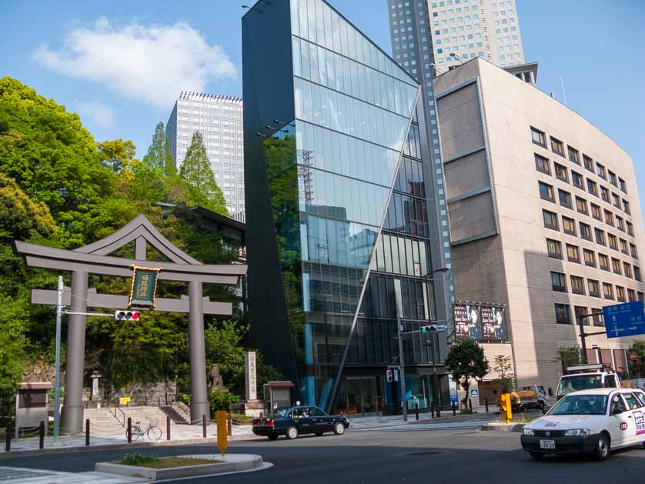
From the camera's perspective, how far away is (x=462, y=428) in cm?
2680

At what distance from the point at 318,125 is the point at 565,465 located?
131 feet

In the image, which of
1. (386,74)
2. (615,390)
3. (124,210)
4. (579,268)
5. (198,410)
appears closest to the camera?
(615,390)

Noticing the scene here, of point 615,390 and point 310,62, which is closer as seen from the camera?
point 615,390

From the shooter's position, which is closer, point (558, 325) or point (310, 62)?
point (310, 62)

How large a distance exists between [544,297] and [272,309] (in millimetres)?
30134

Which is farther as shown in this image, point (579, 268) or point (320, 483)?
point (579, 268)

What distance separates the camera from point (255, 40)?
177ft

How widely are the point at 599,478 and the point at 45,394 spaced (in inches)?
1059

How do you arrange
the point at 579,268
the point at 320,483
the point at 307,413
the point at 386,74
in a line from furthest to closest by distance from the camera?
1. the point at 579,268
2. the point at 386,74
3. the point at 307,413
4. the point at 320,483

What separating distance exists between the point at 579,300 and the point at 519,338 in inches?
518

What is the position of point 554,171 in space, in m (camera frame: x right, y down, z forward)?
(26.36, -7.95, 69.25)

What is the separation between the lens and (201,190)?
6581 centimetres

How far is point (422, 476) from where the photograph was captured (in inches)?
463

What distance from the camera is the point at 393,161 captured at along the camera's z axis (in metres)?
55.4

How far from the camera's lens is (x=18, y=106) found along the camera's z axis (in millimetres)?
49500

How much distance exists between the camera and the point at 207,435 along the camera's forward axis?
29.2 meters

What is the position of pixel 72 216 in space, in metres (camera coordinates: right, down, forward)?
(-18.64, -1.90, 45.50)

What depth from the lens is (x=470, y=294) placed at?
62031 millimetres

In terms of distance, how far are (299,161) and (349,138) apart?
6.44m

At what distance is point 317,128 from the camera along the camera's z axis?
49312 mm

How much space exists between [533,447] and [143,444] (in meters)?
17.8

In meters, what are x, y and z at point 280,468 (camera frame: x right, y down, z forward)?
(-1.01, 5.45, 14.69)
